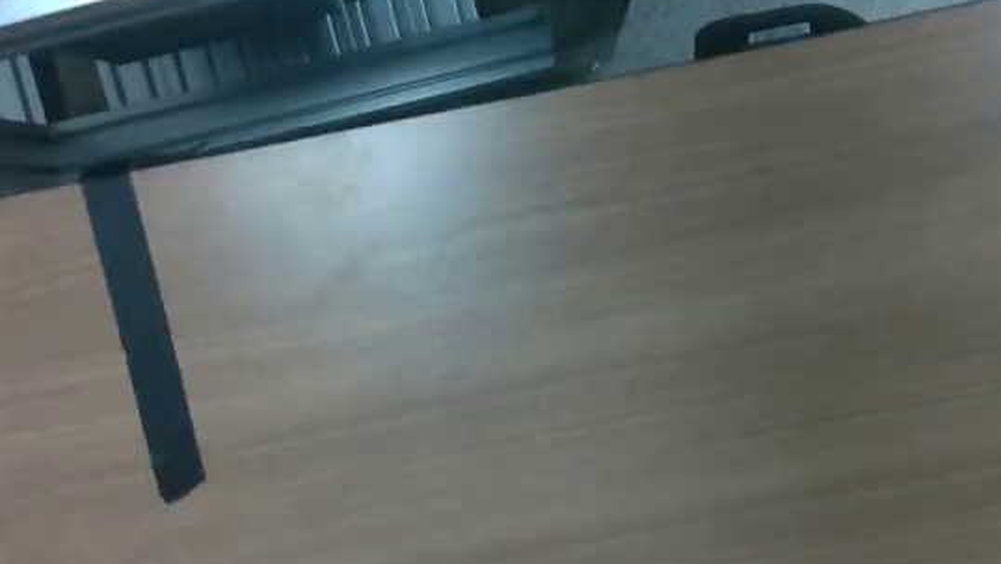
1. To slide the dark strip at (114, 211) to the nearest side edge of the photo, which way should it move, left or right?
left
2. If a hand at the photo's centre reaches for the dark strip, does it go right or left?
left
